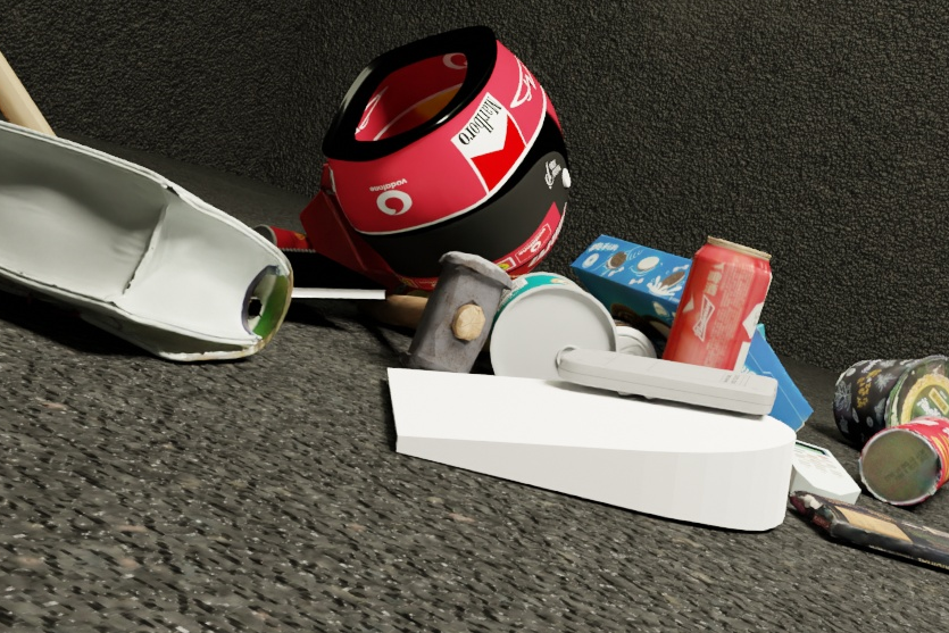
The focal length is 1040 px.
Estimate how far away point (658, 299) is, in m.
1.042
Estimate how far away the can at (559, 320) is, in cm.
87.0
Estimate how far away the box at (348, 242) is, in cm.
117.3
